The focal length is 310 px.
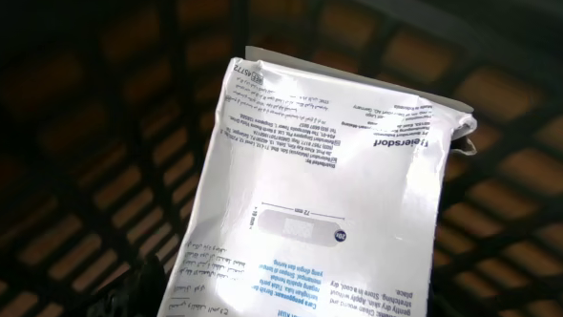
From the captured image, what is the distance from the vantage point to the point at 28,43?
0.099 m

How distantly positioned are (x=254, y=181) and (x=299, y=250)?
0.023m

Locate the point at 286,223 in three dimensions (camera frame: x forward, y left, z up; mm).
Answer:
(85, -1, -18)

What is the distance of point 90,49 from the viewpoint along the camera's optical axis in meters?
0.115

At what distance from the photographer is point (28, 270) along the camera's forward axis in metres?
0.139

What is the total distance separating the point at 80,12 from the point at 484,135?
16.8 centimetres

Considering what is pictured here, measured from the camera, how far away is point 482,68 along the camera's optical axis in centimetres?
12.2

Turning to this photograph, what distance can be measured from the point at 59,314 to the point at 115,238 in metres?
0.050

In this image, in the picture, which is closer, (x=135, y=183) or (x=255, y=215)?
(x=255, y=215)

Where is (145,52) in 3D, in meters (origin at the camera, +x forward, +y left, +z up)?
(0.135, 0.059, 0.047)

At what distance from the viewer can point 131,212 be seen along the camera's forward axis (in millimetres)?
180

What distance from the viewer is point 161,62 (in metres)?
0.145

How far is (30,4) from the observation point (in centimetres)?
9.5

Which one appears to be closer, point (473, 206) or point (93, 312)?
point (93, 312)

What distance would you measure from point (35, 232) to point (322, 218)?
0.128 meters

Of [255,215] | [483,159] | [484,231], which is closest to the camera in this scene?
[255,215]

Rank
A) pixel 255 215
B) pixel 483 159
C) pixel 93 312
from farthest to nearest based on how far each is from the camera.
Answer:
pixel 483 159 → pixel 255 215 → pixel 93 312

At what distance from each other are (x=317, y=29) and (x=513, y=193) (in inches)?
4.82

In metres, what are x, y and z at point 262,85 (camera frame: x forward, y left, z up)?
(0.094, 0.006, 0.022)

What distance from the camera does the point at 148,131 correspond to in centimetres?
16.0

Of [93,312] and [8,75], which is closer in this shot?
[93,312]

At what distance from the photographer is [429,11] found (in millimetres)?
121

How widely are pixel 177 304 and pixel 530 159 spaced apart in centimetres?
14.9
